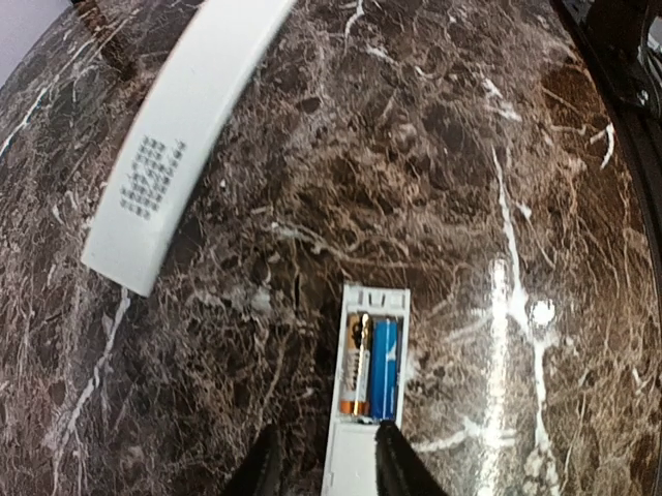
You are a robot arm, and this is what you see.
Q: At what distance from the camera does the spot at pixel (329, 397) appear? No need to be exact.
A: 16 cm.
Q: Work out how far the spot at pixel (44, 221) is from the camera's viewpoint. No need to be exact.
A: 21 cm.
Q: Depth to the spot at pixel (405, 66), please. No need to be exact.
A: 23 cm.
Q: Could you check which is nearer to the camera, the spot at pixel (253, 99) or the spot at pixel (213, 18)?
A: The spot at pixel (213, 18).
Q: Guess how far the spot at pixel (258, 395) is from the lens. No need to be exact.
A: 16 cm.
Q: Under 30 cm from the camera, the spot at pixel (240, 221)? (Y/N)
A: Y.
